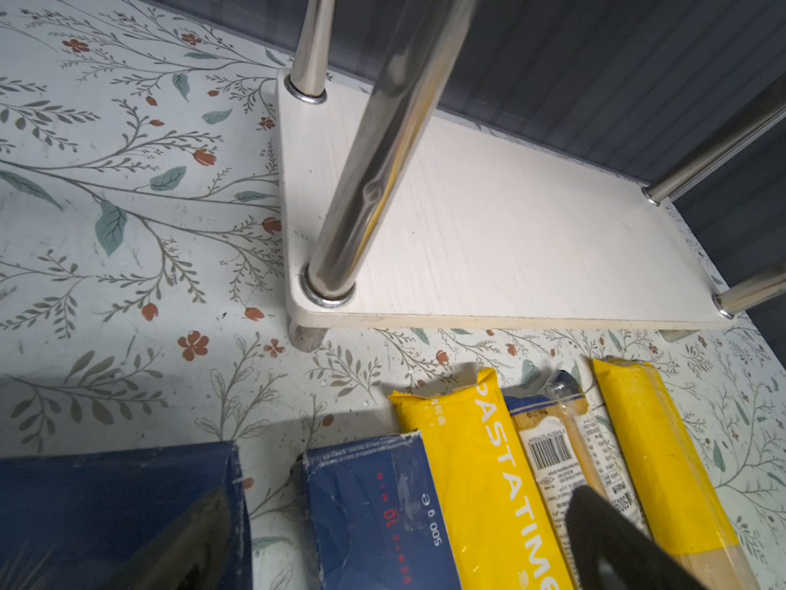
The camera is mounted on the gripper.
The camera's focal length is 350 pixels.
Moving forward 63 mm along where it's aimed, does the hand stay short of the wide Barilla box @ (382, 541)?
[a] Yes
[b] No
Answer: [b]
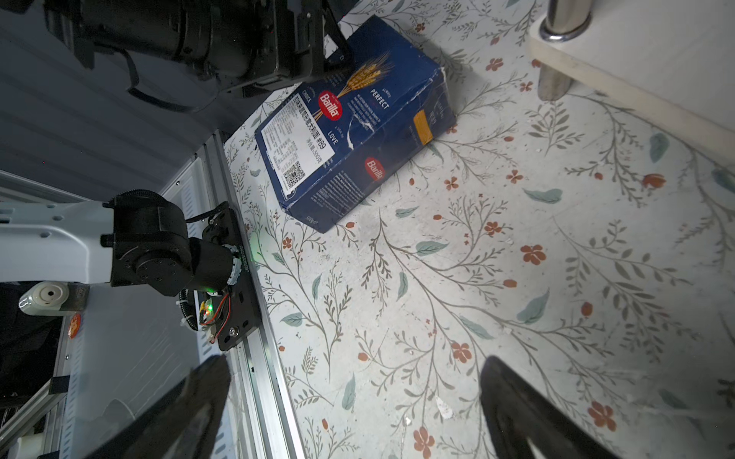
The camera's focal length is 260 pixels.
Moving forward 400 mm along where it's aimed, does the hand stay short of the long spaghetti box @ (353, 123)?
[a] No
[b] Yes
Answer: [a]
